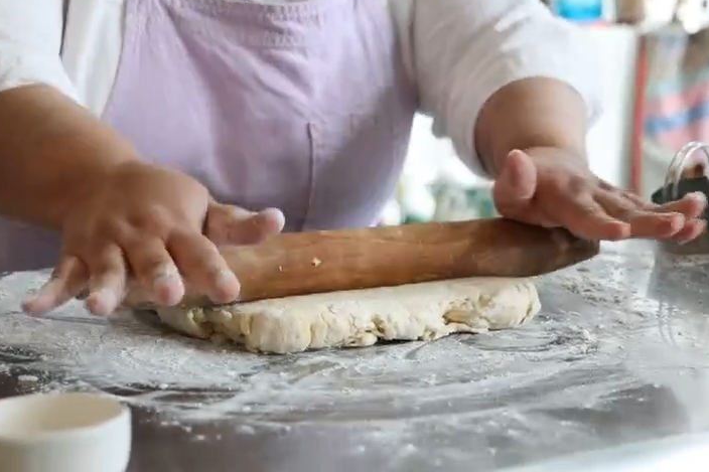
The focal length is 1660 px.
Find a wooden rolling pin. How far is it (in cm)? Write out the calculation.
Location: (399, 258)
Edges: (187, 297), (595, 243)
Size in pixels = sqrt((595 - 187)^2 + (297 - 243)^2) = 412 px
Real size ≈ 28.1 cm
Distance = focal length * real size / size in pixels = 1660 * 28.1 / 412 = 113.2 cm
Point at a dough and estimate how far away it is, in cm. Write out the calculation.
Location: (365, 314)
Edges: (165, 323), (540, 302)
Size in pixels = sqrt((540 - 165)^2 + (323 - 302)^2) = 376 px
Real size ≈ 24.3 cm
Distance = focal length * real size / size in pixels = 1660 * 24.3 / 376 = 107.3 cm
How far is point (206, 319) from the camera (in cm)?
107.7
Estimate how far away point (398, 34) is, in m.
1.404
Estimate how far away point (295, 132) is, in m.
1.333
